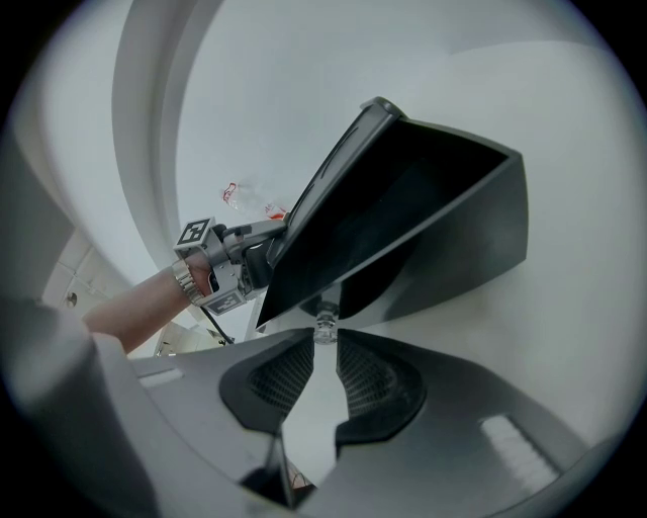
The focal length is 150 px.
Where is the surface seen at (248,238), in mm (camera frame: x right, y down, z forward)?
(-121, -29, 224)

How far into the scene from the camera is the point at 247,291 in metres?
0.237

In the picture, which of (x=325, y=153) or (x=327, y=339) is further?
(x=325, y=153)

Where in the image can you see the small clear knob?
(325, 327)

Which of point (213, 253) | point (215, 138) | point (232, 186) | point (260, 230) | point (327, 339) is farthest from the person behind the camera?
point (232, 186)

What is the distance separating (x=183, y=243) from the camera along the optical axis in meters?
0.188

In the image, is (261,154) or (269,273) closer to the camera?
(269,273)

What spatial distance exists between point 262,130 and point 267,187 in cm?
18.4

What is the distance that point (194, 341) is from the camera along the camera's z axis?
265.6cm

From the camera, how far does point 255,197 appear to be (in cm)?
50.2

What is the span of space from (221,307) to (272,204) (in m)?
0.383

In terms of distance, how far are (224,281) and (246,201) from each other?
15.81 inches

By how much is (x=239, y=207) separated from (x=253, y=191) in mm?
76

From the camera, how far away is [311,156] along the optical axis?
39.0cm

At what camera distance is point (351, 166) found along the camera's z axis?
0.121m

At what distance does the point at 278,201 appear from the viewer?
51.4 centimetres

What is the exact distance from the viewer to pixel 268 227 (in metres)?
0.244

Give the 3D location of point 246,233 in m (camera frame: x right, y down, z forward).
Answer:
(-0.125, -0.037, 0.226)
